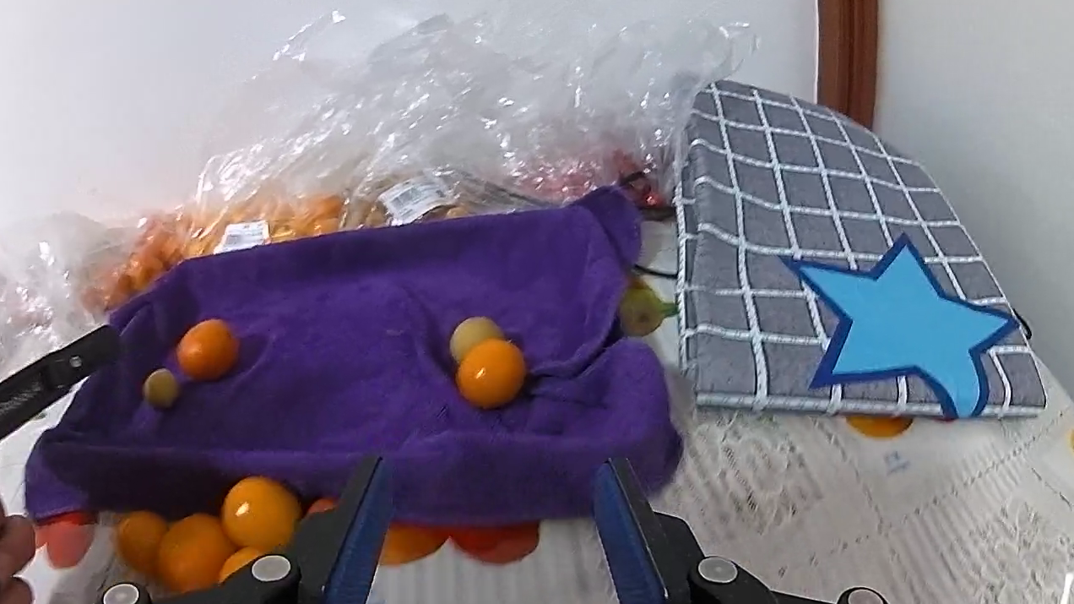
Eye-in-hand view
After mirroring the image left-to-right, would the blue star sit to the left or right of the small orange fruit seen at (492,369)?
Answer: Left
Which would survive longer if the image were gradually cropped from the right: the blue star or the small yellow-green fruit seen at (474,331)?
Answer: The small yellow-green fruit
